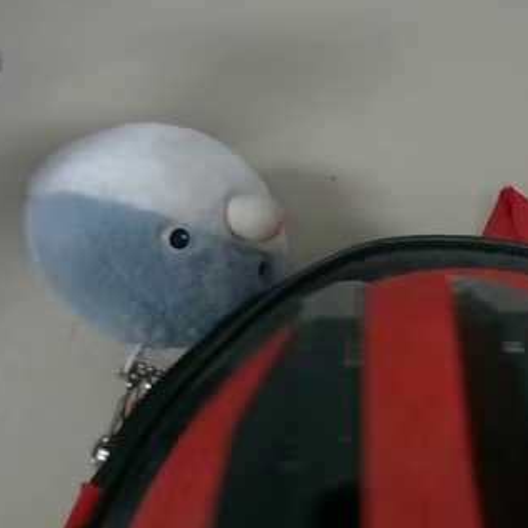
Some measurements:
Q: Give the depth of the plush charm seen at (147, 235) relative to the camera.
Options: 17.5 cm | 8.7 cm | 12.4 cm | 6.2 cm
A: 17.5 cm
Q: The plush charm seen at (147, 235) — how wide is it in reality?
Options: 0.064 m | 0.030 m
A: 0.064 m
